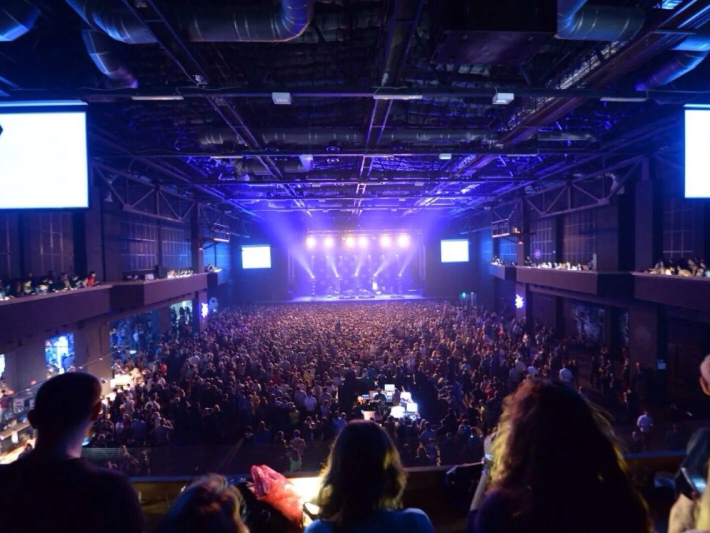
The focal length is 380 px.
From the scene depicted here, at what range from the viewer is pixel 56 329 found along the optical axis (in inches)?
313

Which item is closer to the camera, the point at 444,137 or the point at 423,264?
the point at 444,137

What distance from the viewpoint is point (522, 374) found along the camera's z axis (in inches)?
378

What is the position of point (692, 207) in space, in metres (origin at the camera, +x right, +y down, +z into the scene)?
(8.09, -1.41, 9.18)

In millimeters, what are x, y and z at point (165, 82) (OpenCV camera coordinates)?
(-2661, -2575, 5399)

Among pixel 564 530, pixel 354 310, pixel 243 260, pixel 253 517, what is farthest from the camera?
pixel 243 260

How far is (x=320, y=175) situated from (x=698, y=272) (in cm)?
991

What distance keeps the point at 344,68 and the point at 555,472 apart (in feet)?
23.1

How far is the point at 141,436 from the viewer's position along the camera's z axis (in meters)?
6.97

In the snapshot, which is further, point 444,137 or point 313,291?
point 313,291

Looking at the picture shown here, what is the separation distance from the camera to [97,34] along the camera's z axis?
15.5ft

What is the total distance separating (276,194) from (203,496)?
1550cm

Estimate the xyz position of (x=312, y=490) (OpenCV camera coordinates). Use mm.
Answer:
(-317, 1653, 2837)

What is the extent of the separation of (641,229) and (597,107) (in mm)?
4919

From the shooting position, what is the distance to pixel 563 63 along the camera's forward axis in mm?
6308

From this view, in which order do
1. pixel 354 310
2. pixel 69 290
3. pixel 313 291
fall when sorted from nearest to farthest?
pixel 69 290 < pixel 354 310 < pixel 313 291

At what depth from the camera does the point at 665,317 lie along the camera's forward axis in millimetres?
10378

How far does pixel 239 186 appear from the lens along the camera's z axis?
1574 cm

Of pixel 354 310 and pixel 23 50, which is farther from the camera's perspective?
pixel 354 310

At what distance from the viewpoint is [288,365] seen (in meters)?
10.5

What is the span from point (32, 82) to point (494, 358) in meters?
11.1

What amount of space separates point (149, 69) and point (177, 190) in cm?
954

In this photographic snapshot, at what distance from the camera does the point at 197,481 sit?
4.66ft
